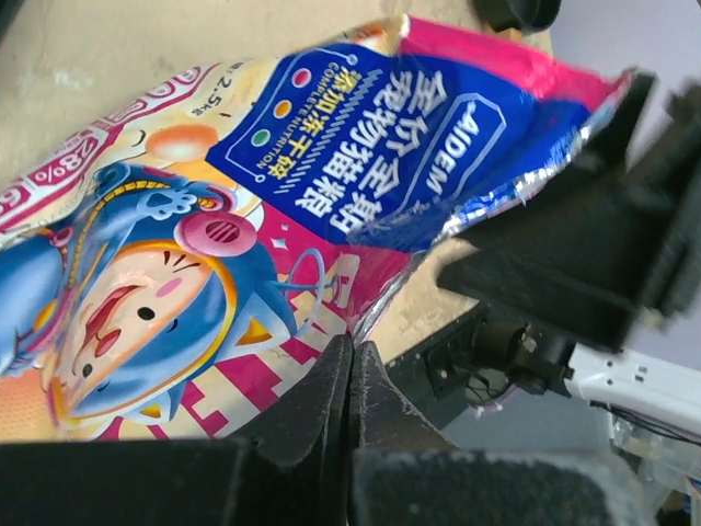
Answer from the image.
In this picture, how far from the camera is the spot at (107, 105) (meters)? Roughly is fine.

It's 0.36 meters away.

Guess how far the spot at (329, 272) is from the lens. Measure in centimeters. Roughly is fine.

Depth: 18 centimeters.

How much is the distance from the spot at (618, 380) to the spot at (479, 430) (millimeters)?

Around 239 millimeters.

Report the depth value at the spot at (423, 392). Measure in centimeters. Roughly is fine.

I'd estimate 57 centimeters.

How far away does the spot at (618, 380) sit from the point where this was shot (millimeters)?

Around 455 millimeters.

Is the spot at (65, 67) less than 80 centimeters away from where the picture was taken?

Yes

